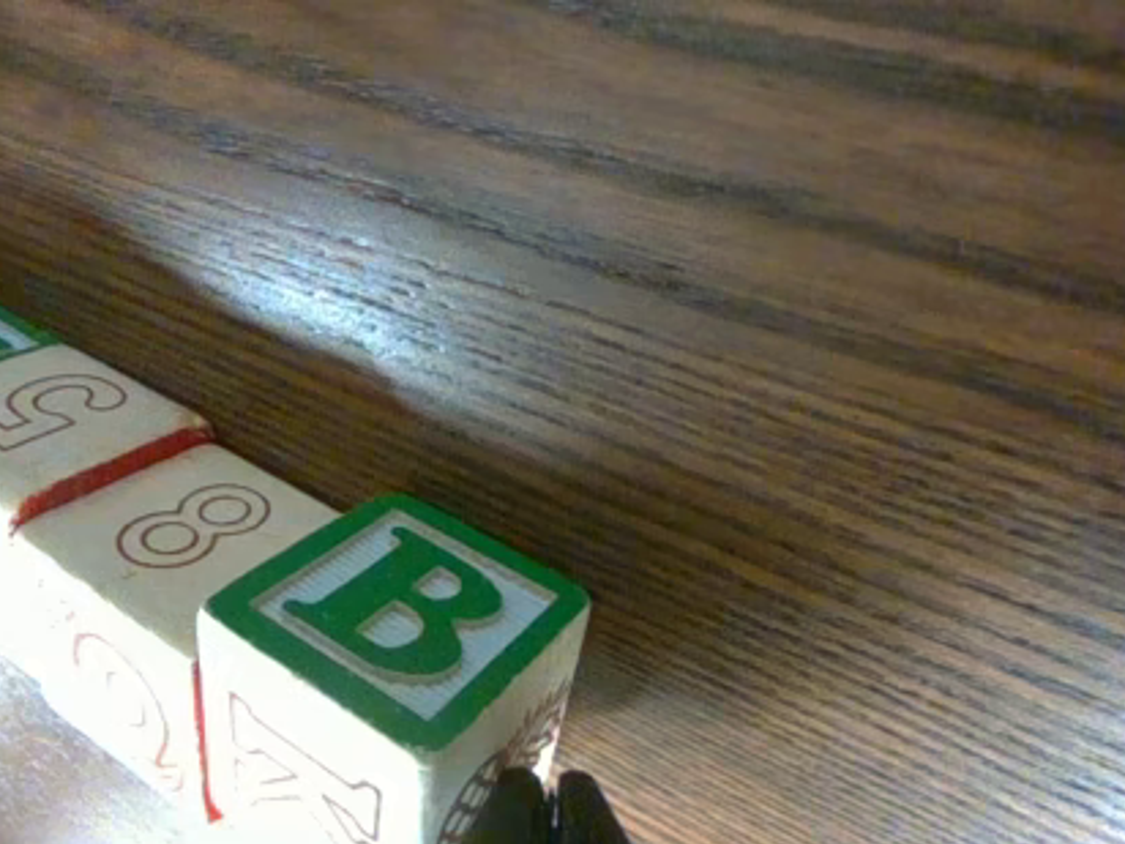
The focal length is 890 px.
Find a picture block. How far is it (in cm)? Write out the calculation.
Pixel: (389, 645)
Endpoints: (283, 806), (491, 540)
Size in pixels = √((491 - 283)² + (806 - 540)²) = 338 px
Real size ≈ 3.5 cm
Distance from the camera = focal length × real size / size in pixels = 890 × 3.5 / 338 = 9.2 cm
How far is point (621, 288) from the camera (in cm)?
8.0
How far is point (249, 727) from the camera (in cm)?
8.8
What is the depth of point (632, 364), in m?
0.08
